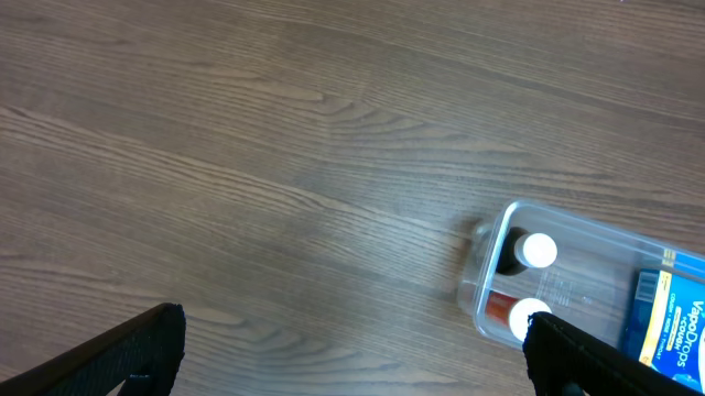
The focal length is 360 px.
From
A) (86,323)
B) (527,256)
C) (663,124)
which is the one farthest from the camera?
(663,124)

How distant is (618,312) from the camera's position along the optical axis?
1.373ft

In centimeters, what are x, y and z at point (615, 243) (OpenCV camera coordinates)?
(28.2, 4.9, 38.3)

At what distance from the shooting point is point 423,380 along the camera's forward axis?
403 mm

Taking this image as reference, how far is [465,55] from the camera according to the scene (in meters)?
0.46

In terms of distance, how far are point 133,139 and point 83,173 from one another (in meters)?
0.07

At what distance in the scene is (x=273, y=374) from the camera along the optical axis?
399mm

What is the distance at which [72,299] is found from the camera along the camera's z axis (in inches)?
15.91

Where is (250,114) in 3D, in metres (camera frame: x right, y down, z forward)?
(-0.127, -0.103, 0.439)

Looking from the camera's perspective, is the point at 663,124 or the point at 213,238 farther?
the point at 663,124

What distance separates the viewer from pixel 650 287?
0.39 meters

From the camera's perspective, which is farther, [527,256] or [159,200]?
[159,200]

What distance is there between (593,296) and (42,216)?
657mm

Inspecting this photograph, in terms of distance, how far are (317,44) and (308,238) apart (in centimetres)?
24.5

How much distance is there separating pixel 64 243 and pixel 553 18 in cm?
66.9

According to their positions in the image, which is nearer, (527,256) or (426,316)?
(527,256)

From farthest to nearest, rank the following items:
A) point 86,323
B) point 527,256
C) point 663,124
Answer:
point 663,124, point 86,323, point 527,256

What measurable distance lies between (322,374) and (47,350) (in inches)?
12.13

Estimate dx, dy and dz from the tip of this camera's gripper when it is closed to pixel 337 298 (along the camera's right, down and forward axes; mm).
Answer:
(-18, 81, 317)

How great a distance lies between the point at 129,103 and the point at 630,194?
629 mm

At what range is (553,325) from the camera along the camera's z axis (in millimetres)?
83

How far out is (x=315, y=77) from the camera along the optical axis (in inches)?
17.62

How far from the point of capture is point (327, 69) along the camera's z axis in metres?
0.45

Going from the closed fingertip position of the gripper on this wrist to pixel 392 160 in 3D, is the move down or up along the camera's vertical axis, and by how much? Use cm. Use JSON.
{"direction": "up", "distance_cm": 8.1}

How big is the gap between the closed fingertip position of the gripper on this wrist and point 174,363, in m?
0.05

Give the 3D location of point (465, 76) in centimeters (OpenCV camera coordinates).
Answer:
(14.1, -15.6, 45.3)

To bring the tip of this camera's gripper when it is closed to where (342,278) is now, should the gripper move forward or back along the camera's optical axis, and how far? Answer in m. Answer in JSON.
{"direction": "forward", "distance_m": 0.320}
